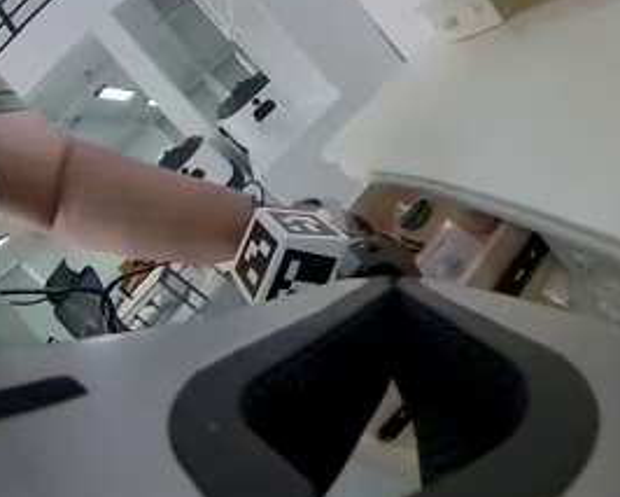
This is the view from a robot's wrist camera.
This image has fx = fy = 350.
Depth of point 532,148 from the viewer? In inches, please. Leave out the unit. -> 8.9
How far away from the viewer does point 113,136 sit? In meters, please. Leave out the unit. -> 4.484
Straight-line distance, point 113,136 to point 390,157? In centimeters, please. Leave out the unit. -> 506.3
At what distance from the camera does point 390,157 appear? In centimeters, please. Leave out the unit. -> 43.4
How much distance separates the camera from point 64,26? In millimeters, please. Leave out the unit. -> 2473
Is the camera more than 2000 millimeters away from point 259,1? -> Nope
